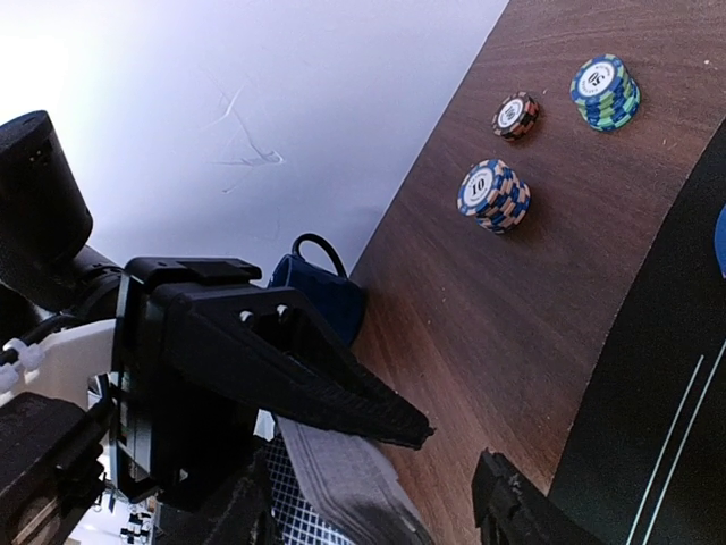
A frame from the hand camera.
**Question:** How far is the spot at x=248, y=412 from me, looking through this camera?
**Answer:** It's 15.5 cm away.

**Question:** The spot at x=379, y=95 — depth?
**Answer:** Looks like 42.0 cm.

**Question:** For this image, determine the depth of the spot at x=661, y=118.
**Answer:** It's 15.0 cm away.

**Question:** From where the camera stands, is the spot at x=521, y=69 or the spot at x=272, y=362 closer?
**Answer:** That's the spot at x=272, y=362.

**Question:** Give the depth of the spot at x=61, y=352 relative to the camera.
**Answer:** It's about 8.6 cm away.

**Question:** What's the z-distance of the spot at x=67, y=269 from the camera?
**Answer:** About 13.4 cm.

